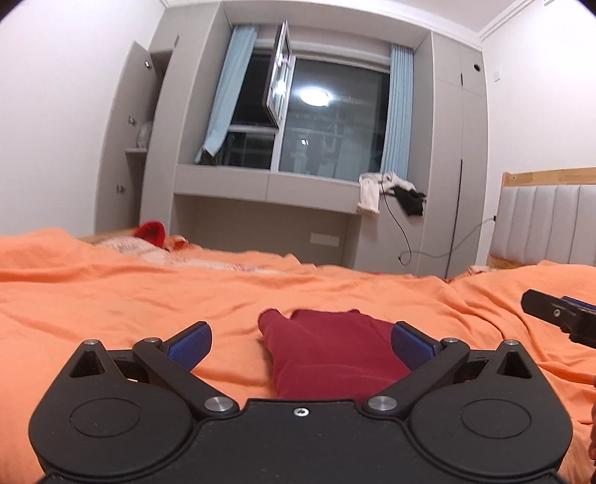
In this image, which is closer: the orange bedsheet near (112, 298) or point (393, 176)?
Pretty sure it's the orange bedsheet near (112, 298).
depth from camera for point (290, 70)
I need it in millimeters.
2294 millimeters, roughly.
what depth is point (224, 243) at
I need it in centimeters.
Roughly 241.5 centimeters from the viewpoint.
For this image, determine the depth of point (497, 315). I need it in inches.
Looks like 19.7 inches.
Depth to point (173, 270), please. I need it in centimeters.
That's 60.6 centimeters.
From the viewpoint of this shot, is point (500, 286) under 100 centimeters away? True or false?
True
